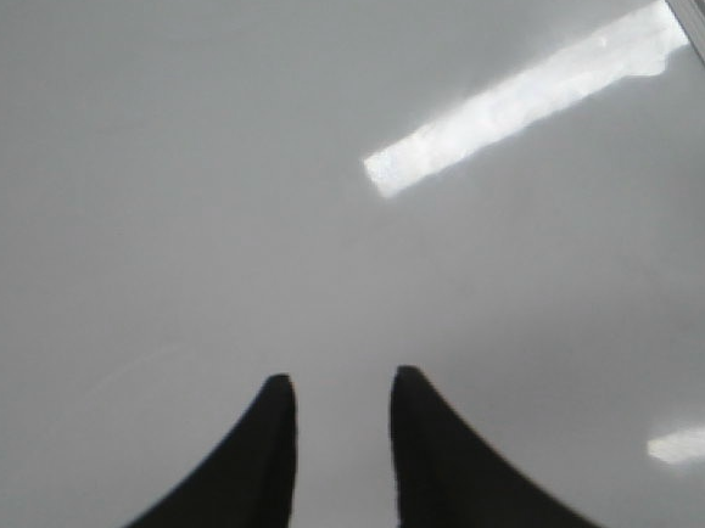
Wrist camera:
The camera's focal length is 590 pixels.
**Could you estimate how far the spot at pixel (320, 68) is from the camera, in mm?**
~333mm

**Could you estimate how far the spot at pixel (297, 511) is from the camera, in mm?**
~294mm

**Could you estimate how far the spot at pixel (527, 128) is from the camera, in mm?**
~288mm

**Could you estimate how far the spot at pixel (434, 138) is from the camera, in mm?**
~303mm

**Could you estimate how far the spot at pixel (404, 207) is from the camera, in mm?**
~303mm

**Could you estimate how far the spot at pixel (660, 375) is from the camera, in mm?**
~252mm

